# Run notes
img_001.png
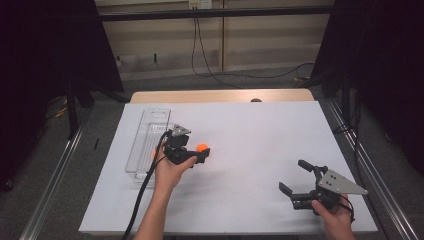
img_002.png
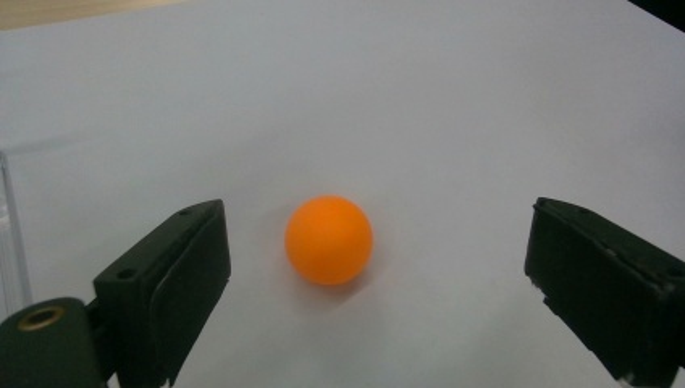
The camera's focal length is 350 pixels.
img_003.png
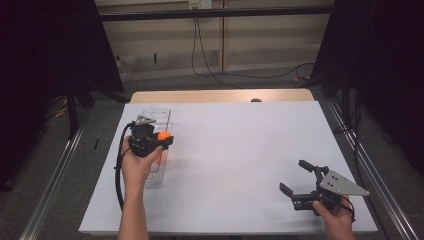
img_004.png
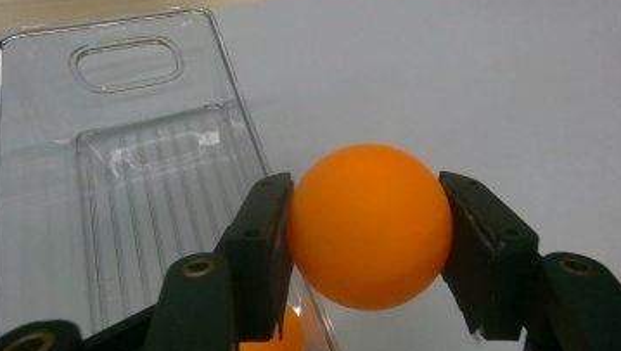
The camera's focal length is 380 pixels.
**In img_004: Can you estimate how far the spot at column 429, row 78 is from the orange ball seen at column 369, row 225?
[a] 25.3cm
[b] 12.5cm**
[a]

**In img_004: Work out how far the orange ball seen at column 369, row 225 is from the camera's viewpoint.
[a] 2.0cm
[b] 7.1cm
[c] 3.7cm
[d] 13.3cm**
[b]

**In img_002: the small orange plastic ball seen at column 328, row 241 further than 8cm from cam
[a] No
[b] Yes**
[b]

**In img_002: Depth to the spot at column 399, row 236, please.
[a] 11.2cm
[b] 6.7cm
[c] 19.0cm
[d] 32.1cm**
[c]

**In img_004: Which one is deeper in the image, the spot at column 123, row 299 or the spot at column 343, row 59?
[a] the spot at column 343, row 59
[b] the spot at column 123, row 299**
[a]

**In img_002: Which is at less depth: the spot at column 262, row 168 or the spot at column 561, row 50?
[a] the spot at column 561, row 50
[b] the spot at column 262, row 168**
[b]

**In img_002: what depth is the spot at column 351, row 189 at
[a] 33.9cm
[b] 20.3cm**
[b]

